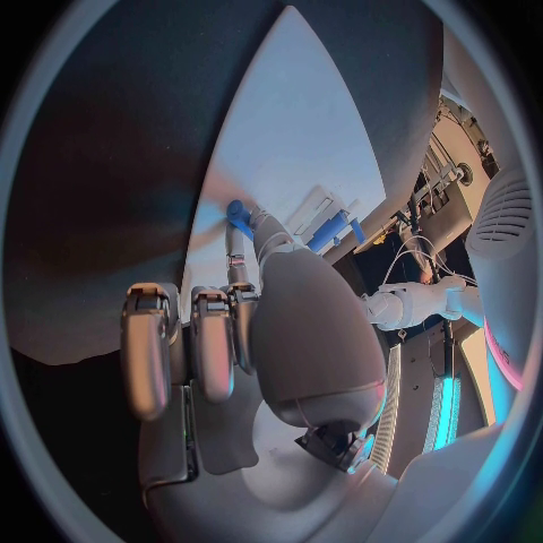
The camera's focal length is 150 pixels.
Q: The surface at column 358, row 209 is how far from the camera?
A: 24.3 centimeters
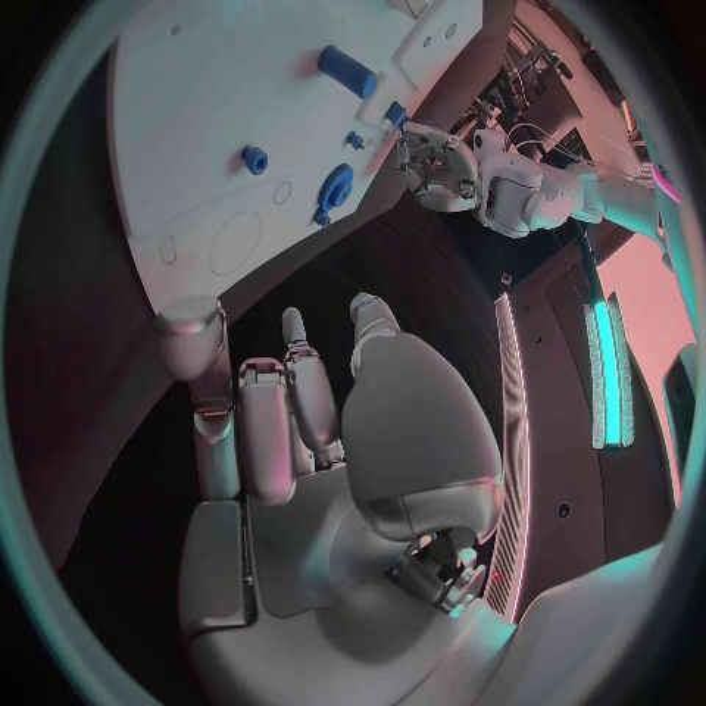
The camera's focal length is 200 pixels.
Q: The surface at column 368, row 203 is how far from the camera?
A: 45.2 centimeters
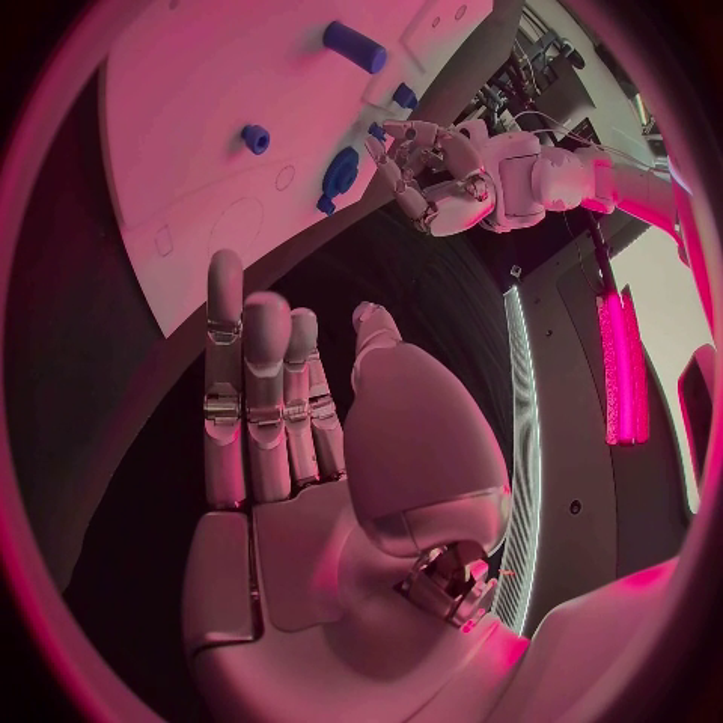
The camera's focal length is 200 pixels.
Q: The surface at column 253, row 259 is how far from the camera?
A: 21.4 centimeters
